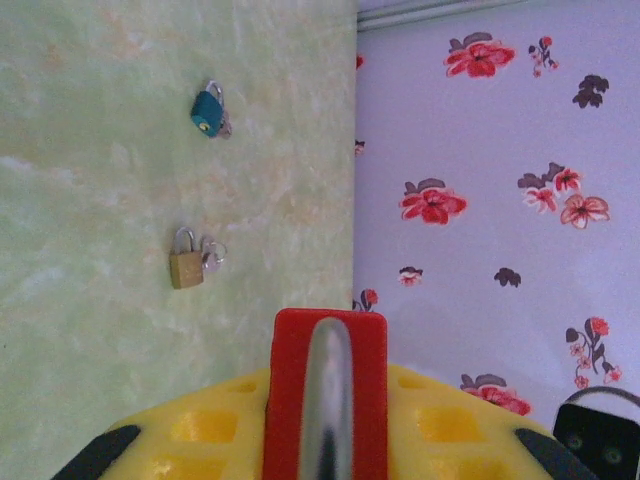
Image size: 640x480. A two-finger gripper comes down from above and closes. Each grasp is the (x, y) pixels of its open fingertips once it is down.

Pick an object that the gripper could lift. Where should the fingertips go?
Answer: [[146, 281], [212, 259]]

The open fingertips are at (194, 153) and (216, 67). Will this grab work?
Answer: Yes

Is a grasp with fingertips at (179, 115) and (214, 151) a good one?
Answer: No

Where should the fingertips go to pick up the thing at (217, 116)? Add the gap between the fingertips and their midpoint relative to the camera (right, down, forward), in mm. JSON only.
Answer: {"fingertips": [[188, 88], [221, 125]], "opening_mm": 44, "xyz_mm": [-88, -102, 303]}

